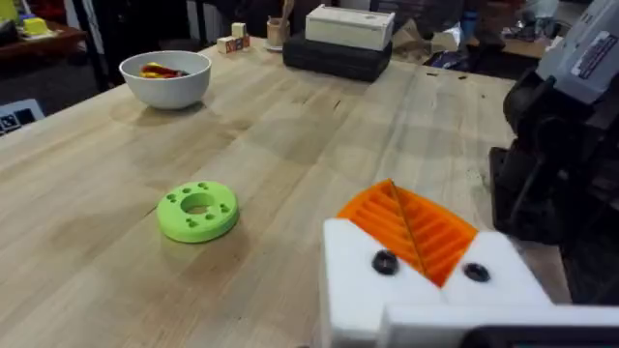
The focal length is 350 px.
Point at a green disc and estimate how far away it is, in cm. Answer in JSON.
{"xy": [198, 207], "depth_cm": 41.8}
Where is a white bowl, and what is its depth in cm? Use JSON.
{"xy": [168, 93], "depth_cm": 57.6}
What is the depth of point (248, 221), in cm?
40.9
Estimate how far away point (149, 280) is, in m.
0.34
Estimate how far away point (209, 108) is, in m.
0.64
